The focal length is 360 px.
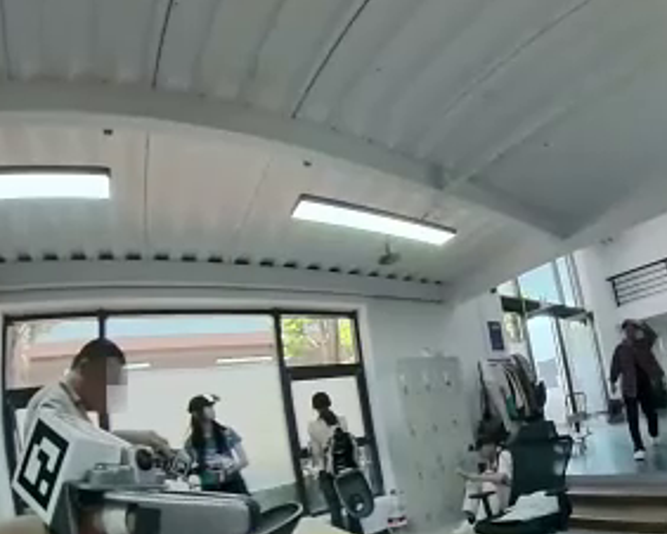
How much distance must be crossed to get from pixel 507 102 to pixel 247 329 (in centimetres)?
311.8

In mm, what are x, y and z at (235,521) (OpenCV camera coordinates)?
(-77, 154, 204)

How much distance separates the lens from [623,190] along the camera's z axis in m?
2.56

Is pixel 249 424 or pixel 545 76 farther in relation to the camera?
pixel 249 424

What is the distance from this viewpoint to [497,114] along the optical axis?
2063 mm

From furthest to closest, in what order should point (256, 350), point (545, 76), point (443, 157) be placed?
point (256, 350), point (443, 157), point (545, 76)

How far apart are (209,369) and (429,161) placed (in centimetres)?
275.2

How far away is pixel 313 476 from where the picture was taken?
132.50 inches

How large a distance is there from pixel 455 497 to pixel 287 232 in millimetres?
3131

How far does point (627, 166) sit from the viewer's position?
2292 mm

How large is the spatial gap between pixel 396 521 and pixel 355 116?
3.46m

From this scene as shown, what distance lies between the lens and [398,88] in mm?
1969

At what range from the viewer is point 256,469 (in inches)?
131.27

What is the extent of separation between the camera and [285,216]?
3084mm

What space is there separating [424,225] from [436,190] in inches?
10.16

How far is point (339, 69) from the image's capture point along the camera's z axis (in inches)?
73.85

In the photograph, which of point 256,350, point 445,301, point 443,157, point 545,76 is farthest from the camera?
point 445,301

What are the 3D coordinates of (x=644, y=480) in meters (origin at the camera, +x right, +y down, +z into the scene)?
(2.661, 1.785, 1.902)

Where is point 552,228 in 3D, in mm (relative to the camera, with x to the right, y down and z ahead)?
(1957, -480, 2989)

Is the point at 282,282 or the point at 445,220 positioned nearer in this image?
the point at 445,220

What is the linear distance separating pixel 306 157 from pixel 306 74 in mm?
456

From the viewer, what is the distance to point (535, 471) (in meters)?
1.84

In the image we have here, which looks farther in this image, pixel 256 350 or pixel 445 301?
pixel 445 301
